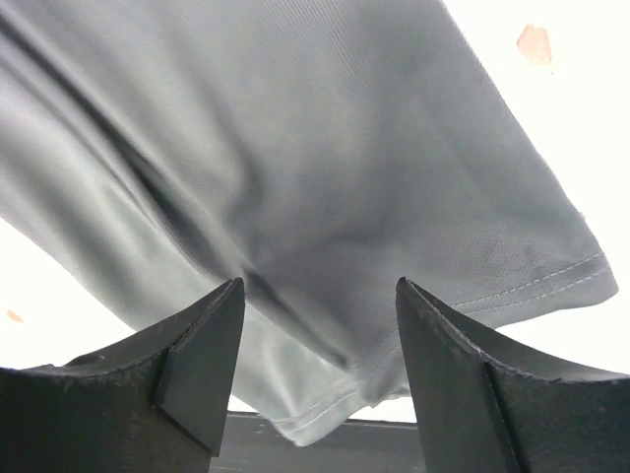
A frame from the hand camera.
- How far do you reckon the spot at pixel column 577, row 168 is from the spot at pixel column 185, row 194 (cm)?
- About 15.4 cm, straight-line.
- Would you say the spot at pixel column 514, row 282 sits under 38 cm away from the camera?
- yep
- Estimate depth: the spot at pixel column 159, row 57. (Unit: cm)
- The spot at pixel column 159, row 57 sits about 14.0 cm away.
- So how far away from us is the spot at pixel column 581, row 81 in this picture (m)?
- It's roughly 0.125 m from the lens.
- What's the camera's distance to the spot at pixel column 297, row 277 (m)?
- The camera is 0.180 m from the spot at pixel column 297, row 277.
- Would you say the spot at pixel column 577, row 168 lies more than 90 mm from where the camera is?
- yep
